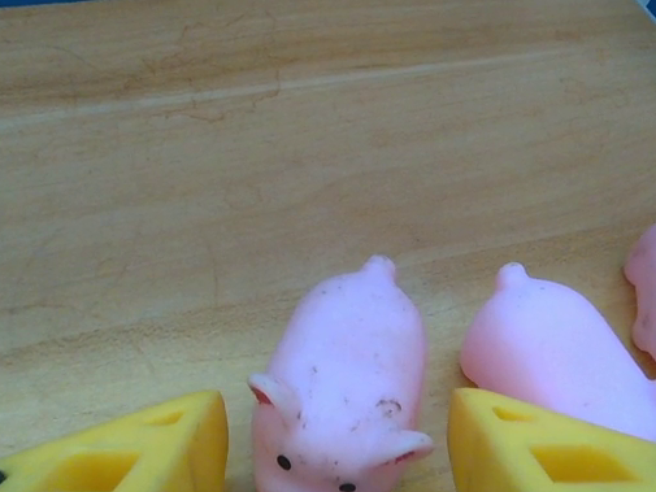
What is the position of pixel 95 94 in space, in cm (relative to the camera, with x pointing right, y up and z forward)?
(-7.0, 4.6, 15.1)

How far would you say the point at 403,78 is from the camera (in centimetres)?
16.4

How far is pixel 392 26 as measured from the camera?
17.7 cm

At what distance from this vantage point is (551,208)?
0.144 meters

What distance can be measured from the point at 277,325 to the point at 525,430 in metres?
0.062

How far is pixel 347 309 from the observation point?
0.319 ft

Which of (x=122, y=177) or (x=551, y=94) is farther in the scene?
(x=551, y=94)

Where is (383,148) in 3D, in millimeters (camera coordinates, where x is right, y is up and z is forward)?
(16, 29, 149)

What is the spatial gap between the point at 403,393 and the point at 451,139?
8.9 cm

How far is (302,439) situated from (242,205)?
0.069 m

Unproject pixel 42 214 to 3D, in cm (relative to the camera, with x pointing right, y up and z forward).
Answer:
(-7.3, 0.8, 13.0)

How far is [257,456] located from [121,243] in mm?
66

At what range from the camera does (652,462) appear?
65mm

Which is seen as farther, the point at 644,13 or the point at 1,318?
the point at 644,13

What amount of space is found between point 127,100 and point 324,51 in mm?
65

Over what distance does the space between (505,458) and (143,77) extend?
14.4 centimetres

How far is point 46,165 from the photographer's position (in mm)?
137

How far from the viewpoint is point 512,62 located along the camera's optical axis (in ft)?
0.567

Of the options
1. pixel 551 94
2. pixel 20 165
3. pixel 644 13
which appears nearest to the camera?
pixel 20 165

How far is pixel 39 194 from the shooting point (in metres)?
0.133

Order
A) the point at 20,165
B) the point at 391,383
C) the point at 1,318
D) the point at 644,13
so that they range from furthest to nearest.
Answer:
the point at 644,13 > the point at 20,165 > the point at 1,318 > the point at 391,383

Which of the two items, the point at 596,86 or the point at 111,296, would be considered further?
the point at 596,86

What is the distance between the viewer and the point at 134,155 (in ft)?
0.463
